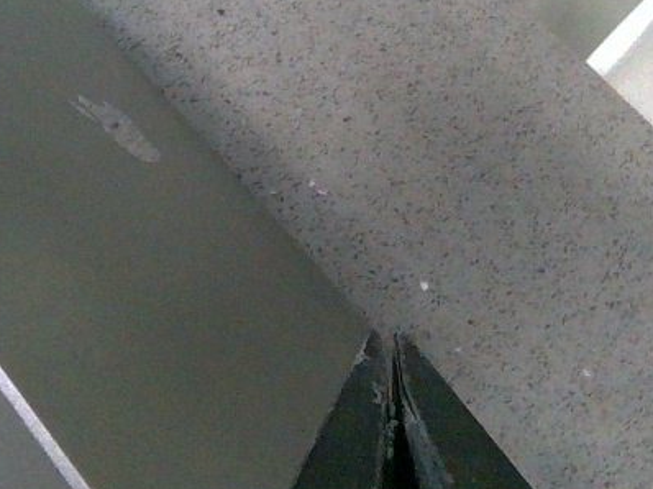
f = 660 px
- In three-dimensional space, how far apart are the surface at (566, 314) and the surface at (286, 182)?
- 15.3 centimeters
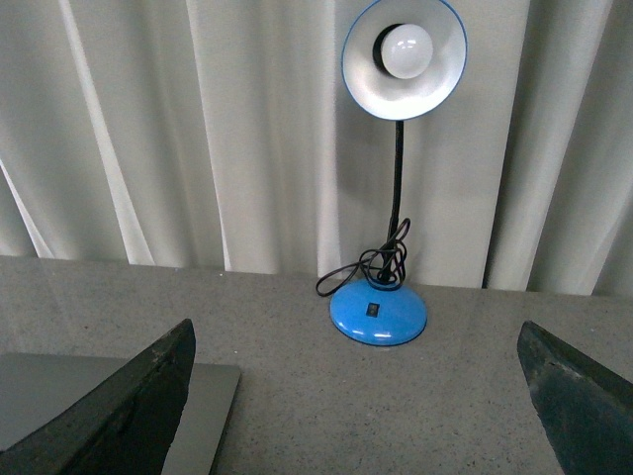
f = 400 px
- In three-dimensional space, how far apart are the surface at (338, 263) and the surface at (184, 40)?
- 39.2 centimeters
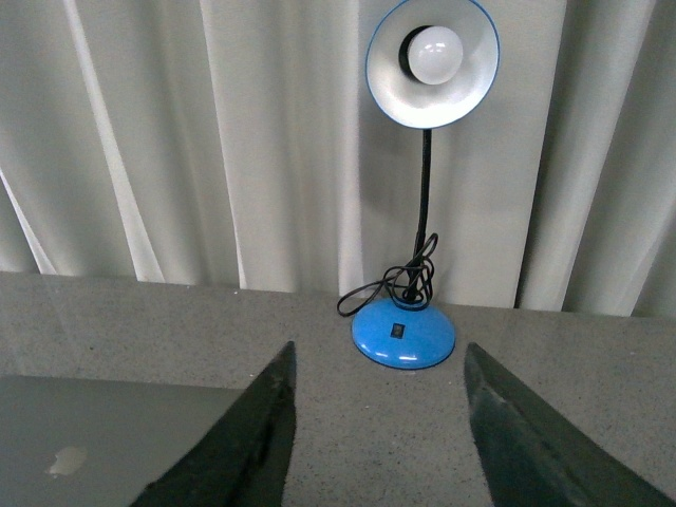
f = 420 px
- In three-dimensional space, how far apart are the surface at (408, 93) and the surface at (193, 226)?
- 41.3 centimeters
